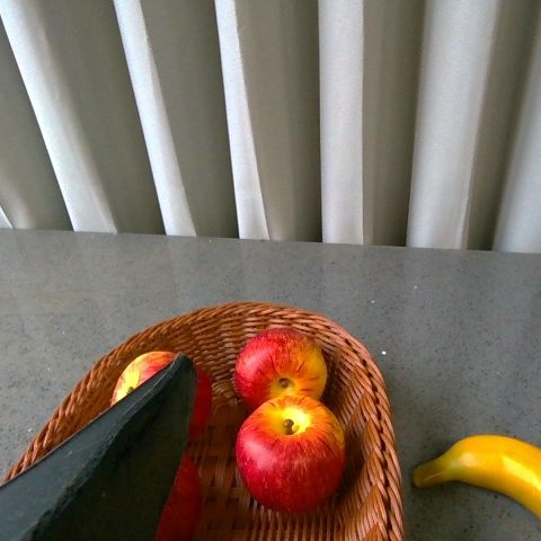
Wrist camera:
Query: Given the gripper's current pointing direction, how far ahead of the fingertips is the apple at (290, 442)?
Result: 109 mm.
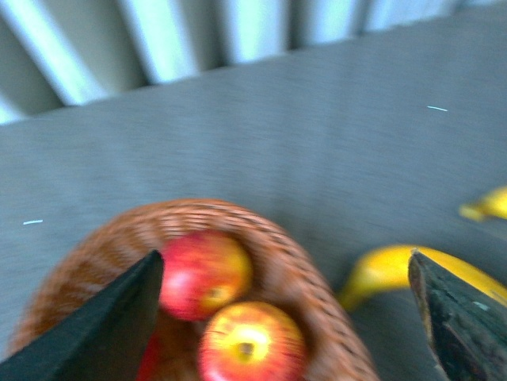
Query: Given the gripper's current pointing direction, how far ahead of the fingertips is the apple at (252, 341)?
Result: 55 mm.
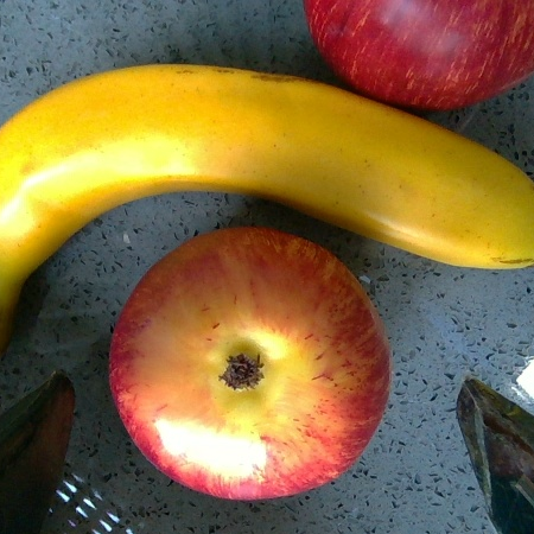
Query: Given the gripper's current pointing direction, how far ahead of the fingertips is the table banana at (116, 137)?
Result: 60 mm.
